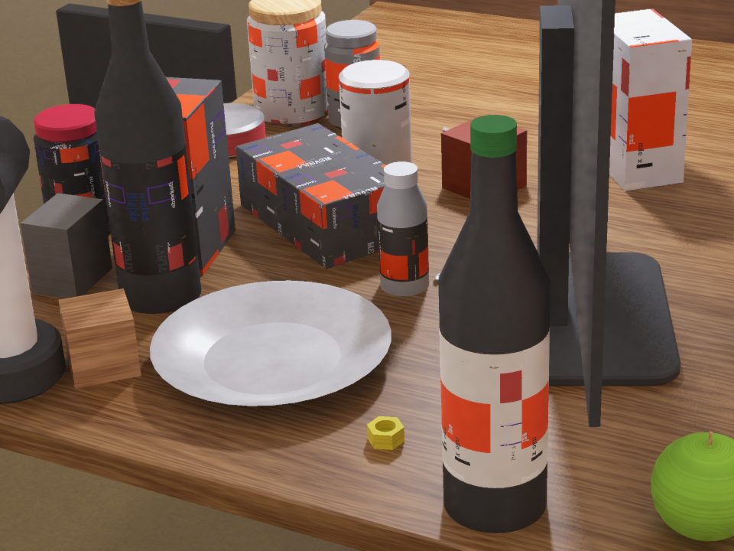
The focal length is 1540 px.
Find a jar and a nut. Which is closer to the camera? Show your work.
Jar: at (287, 60), depth ≈ 172.6 cm
Nut: at (385, 432), depth ≈ 119.5 cm
Comparison: 119.5 < 172.6
Answer: nut
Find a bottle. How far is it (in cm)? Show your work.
Location: (403, 232)
Edge pixels: (400, 161), (405, 295)
Apparent size = √((405 − 400)² + (295 − 161)²) = 134 px
True size ≈ 12.4 cm
Distance from the camera = focal length × true size / apparent size = 1540 × 12.4 / 134 = 142.5 cm
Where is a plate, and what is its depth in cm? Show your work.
Location: (270, 343)
Edge pixels: (151, 343), (390, 343)
Apparent size = 390 − 151 = 239 px
True size ≈ 20.4 cm
Distance from the camera = focal length × true size / apparent size = 1540 × 20.4 / 239 = 131.4 cm
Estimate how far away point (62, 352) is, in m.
1.307
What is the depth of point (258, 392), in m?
1.271
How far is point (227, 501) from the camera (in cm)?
117.7
